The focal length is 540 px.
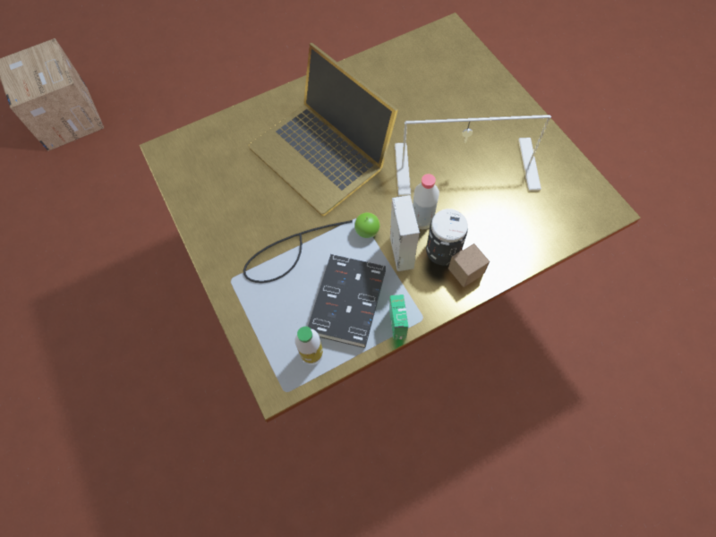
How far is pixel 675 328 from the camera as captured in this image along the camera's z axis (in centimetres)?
193.9

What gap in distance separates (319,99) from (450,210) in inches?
19.52

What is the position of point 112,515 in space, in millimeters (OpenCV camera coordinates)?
(-780, 782, 1727)

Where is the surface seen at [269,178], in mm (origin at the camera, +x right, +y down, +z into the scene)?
(-228, -232, 1407)

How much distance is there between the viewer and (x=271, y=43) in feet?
8.533

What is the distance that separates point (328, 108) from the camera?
1.424m

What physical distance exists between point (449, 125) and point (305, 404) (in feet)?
3.372

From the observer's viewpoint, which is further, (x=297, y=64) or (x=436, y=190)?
(x=297, y=64)

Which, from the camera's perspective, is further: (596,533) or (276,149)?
(596,533)

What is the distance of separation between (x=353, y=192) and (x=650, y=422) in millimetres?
1278

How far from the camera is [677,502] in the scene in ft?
5.568

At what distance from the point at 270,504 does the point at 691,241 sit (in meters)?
1.809

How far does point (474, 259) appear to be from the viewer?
3.995 ft

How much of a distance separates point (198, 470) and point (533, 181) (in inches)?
53.82

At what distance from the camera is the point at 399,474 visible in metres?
1.755

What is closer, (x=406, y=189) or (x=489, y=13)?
(x=406, y=189)

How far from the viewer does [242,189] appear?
4.576 ft

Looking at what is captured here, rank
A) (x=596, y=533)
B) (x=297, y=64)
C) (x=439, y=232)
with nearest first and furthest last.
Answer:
(x=439, y=232), (x=596, y=533), (x=297, y=64)

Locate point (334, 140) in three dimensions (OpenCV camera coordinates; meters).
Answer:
(-0.063, -0.340, 1.439)

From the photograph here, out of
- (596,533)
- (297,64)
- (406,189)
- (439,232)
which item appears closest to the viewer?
(439,232)

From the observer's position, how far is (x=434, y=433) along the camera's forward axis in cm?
180.7

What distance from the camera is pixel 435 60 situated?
156.7cm

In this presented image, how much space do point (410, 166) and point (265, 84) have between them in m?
1.346
